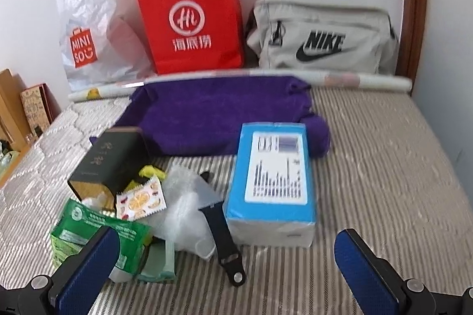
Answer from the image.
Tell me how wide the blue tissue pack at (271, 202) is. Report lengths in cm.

8.7cm

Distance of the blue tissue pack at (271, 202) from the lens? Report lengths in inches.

9.7in

